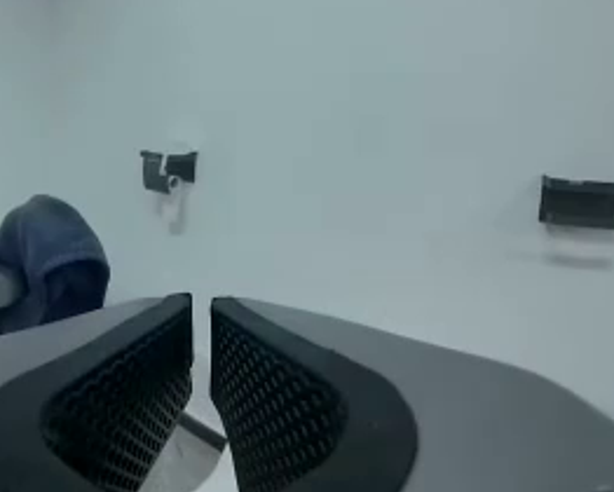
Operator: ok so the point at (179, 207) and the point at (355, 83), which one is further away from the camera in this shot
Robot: The point at (179, 207) is further away.
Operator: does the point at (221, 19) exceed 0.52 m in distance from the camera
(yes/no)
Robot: yes
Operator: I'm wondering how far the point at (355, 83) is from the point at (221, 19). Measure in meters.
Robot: I'd say 0.486 m.
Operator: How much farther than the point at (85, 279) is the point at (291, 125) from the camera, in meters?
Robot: 0.739 m farther.
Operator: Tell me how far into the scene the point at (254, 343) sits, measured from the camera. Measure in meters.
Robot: Somewhere near 0.097 m.
